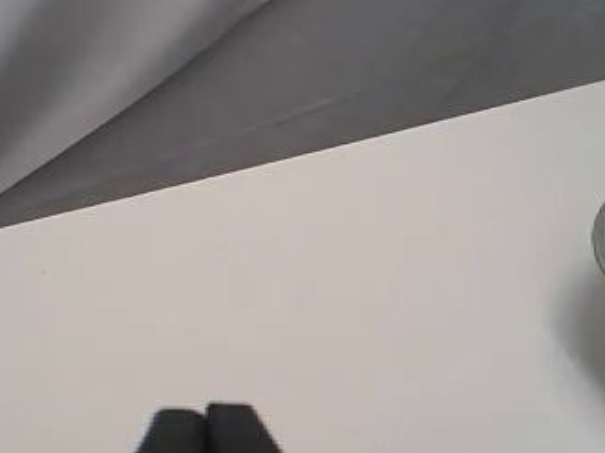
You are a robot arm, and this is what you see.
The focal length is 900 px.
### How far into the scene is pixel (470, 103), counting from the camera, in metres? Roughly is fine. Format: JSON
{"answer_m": 1.09}

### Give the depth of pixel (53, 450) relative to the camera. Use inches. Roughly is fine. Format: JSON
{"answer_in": 16}

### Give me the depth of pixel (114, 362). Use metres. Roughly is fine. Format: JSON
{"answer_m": 0.46}

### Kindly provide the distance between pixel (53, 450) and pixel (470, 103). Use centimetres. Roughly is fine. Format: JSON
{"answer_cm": 79}

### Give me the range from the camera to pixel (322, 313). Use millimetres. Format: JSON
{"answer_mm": 466}

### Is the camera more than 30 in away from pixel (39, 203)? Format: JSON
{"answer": true}

